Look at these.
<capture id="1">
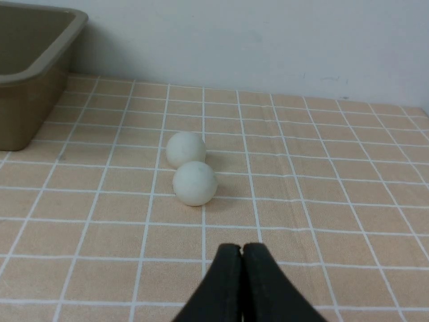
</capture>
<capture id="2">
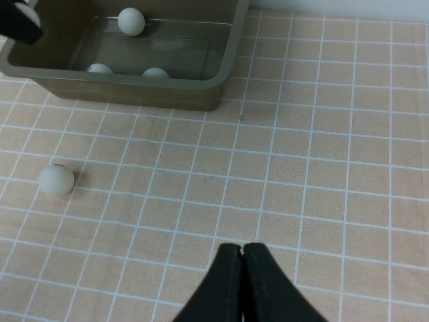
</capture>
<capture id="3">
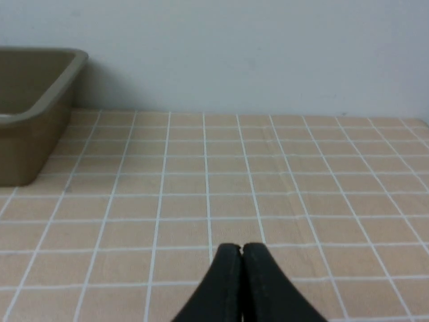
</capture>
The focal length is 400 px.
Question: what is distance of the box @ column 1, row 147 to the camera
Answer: 37.8 centimeters

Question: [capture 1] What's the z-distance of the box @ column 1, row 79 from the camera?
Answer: 34.1 centimeters

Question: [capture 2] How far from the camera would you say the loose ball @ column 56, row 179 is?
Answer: 50.1 centimeters

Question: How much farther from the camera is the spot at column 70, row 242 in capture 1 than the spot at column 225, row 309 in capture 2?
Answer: 24.1 centimeters

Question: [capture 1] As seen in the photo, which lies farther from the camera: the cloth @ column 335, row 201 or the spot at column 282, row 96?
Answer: The spot at column 282, row 96

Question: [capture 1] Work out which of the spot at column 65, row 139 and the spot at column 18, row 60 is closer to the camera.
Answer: The spot at column 65, row 139

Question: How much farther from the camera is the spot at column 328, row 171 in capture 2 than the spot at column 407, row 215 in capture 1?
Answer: 10.4 centimeters

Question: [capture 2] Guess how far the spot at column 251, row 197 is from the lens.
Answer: 48.6 centimeters

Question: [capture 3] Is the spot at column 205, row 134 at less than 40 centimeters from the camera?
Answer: Nope

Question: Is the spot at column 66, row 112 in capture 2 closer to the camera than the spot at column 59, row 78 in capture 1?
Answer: Nope

